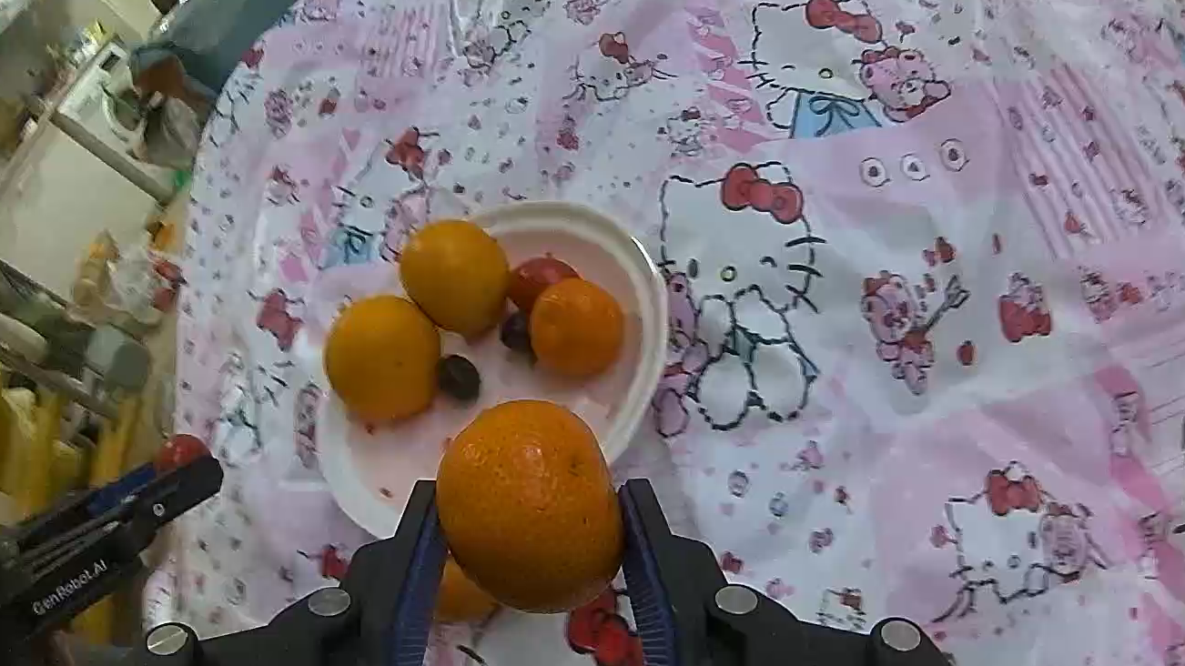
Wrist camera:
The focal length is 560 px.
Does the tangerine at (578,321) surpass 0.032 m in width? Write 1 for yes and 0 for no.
1

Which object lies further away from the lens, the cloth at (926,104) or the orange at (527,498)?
The cloth is the farther one.

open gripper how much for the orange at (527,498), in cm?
Just about 3.3 cm.

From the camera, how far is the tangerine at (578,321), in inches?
9.6 in or so.

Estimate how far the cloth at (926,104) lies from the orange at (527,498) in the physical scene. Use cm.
About 28.0 cm.

